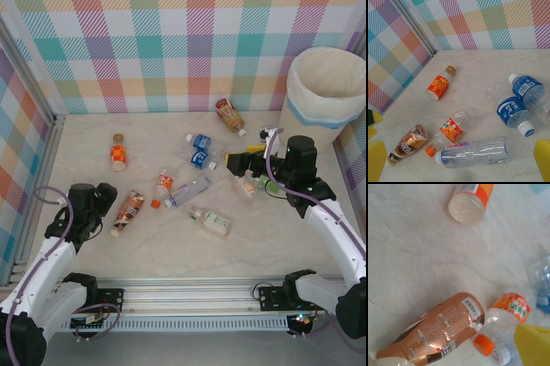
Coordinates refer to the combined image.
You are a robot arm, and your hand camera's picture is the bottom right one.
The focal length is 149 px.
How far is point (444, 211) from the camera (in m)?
0.26
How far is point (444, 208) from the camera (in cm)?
25.7
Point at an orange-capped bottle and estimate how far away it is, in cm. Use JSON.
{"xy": [501, 320], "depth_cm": 23.3}
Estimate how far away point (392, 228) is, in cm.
20.6
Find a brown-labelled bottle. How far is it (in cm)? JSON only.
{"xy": [437, 330], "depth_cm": 16.6}
